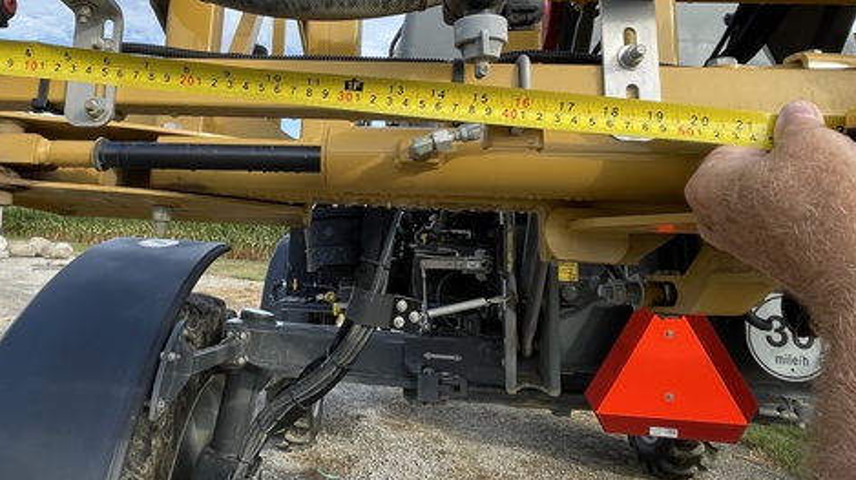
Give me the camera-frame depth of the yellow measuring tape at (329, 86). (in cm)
67.2 cm
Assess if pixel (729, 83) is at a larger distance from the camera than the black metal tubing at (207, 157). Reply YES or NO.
NO
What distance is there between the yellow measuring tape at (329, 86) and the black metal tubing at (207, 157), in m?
0.157 m
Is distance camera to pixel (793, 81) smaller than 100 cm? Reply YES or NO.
YES
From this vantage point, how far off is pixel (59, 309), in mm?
949 mm
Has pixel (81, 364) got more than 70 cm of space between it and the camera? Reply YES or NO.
YES
